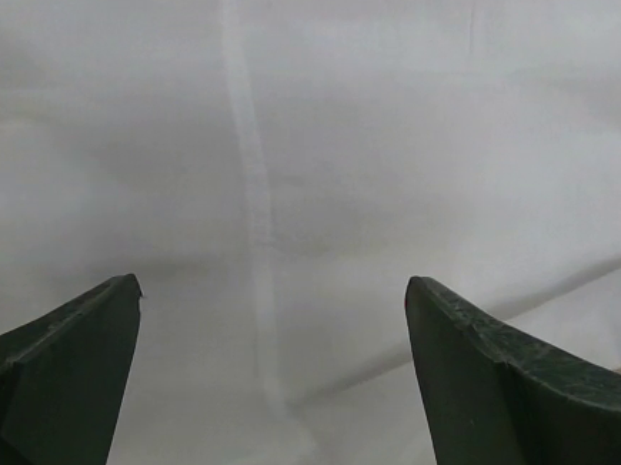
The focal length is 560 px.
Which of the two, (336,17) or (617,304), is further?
(617,304)

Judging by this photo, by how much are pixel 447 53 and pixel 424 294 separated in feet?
0.41

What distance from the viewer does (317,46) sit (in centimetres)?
20.0

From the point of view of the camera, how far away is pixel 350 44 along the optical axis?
205mm

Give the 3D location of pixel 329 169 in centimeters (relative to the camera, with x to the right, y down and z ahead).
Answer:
(0.7, -2.4, 20.9)

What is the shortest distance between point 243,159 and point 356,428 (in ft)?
0.41

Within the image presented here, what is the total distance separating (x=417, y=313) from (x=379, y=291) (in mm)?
87

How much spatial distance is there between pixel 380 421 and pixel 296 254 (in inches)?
3.38

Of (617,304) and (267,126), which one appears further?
(617,304)

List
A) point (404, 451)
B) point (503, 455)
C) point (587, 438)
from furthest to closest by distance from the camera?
1. point (404, 451)
2. point (503, 455)
3. point (587, 438)

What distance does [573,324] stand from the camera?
26.7 cm

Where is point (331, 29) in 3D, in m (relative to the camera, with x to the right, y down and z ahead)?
(0.008, -0.074, 0.201)

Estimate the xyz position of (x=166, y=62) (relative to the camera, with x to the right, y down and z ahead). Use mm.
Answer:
(-48, -57, 183)

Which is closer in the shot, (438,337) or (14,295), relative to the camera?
(438,337)

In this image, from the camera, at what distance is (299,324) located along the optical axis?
0.716 ft

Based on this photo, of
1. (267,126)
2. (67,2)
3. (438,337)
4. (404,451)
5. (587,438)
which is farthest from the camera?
(404,451)

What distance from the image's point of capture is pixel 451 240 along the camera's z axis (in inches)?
9.12

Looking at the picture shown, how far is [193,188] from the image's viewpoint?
0.639 feet

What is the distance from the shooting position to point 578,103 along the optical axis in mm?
246

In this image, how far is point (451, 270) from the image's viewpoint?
0.23 meters

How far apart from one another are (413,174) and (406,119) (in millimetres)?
22

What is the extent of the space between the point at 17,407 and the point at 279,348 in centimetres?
13.8

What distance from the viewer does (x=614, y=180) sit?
0.26 meters
